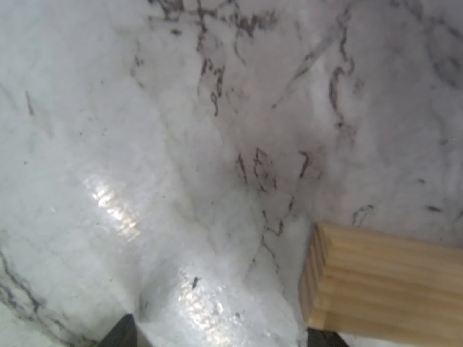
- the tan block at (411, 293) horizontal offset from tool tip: right by 5.7 centimetres
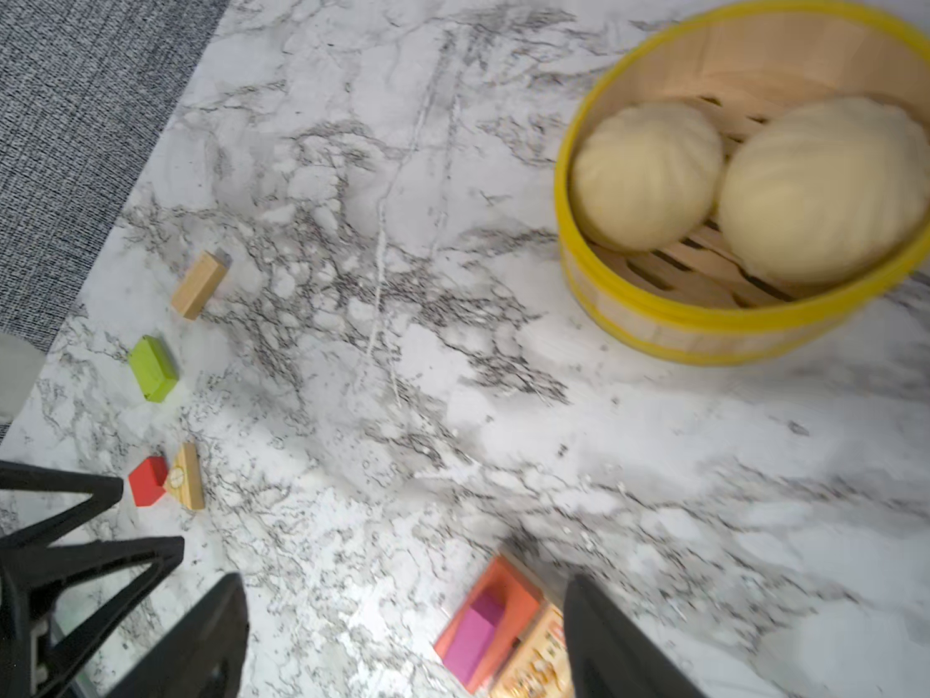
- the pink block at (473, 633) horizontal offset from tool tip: right by 3.5 centimetres
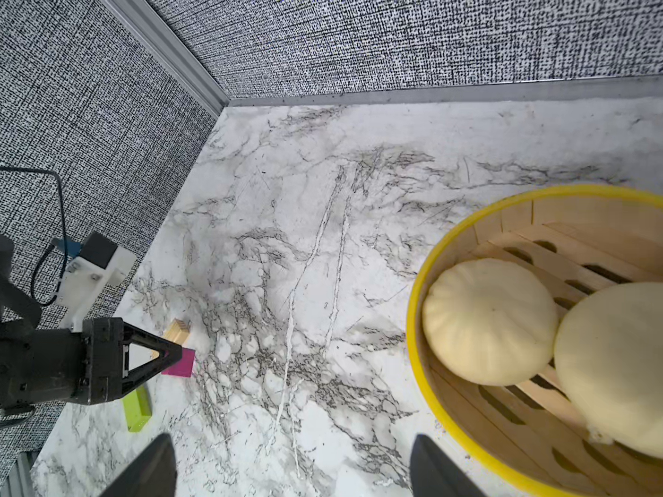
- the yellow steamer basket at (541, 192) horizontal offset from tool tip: right by 15.6 centimetres
